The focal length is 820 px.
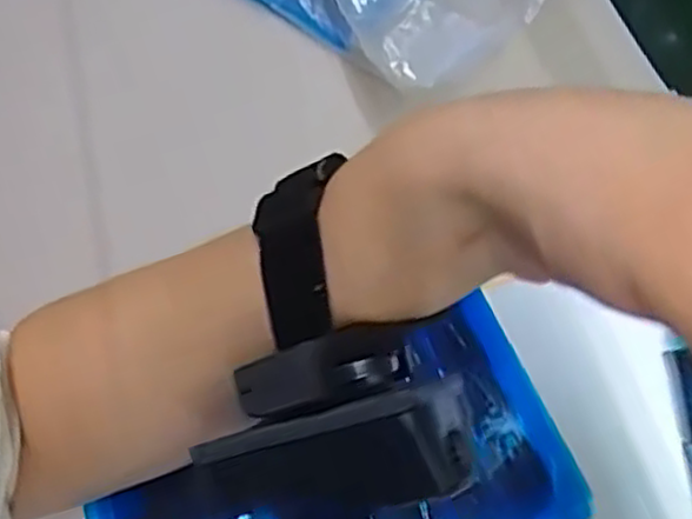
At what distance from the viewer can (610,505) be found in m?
0.329

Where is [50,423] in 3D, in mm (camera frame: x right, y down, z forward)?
(-97, 53, 270)

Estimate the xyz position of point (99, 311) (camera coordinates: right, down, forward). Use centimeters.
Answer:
(-7.9, 1.6, 26.6)

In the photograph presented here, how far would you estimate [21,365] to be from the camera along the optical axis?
0.270 metres

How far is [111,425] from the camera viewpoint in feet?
0.871

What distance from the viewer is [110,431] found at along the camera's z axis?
0.266 meters

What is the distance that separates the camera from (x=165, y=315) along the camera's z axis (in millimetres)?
252

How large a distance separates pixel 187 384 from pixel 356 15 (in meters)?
0.228

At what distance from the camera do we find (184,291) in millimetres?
249

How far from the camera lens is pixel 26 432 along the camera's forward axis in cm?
27.2

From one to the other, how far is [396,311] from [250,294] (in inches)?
1.89

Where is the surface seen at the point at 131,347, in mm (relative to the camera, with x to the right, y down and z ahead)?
(-67, 27, 258)

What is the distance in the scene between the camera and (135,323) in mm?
257

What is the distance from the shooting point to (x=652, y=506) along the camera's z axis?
0.325m

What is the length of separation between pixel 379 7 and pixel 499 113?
24.5cm
